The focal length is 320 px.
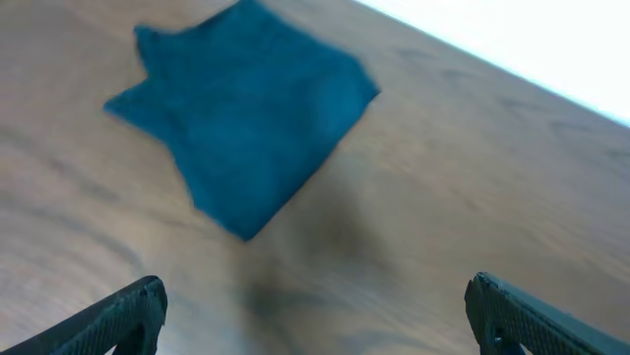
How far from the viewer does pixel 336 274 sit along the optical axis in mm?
332

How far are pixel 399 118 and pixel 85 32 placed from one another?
45.3cm

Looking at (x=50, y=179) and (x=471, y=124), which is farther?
(x=471, y=124)

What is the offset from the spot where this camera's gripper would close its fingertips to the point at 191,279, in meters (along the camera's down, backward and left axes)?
(0.062, -0.205, 0.117)

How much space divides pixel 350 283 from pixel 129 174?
10.32 inches

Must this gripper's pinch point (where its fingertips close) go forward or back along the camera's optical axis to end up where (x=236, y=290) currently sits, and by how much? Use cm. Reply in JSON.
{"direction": "forward", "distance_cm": 20.9}

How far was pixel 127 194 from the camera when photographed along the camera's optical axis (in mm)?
329

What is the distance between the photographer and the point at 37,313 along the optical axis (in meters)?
0.263

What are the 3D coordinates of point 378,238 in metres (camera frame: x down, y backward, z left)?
(0.068, -0.363, -0.070)

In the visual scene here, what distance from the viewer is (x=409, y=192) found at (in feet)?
1.330

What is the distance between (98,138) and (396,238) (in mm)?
354

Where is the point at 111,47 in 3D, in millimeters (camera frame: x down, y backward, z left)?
(-176, -427, 276)

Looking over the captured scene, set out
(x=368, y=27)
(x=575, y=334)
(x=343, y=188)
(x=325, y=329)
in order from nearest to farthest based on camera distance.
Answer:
(x=575, y=334), (x=325, y=329), (x=343, y=188), (x=368, y=27)

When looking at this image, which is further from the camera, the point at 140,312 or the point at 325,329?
the point at 325,329

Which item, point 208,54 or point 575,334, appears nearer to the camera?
point 575,334

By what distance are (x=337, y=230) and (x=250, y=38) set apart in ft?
0.957

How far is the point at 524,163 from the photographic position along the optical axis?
477 millimetres

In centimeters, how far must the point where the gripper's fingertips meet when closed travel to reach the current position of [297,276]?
23.7

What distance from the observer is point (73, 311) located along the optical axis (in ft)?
0.882

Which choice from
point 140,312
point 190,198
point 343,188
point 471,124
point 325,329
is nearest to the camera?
point 140,312

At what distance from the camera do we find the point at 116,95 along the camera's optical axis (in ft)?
1.277

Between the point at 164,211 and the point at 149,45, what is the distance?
19.3 centimetres

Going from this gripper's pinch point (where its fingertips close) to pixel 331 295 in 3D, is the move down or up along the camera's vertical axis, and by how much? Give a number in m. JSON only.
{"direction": "down", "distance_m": 0.084}

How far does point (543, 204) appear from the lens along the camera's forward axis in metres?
0.442

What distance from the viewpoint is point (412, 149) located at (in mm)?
445

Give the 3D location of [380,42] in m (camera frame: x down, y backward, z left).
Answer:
(-0.236, -0.557, -0.112)

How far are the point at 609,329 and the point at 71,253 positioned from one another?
0.576m
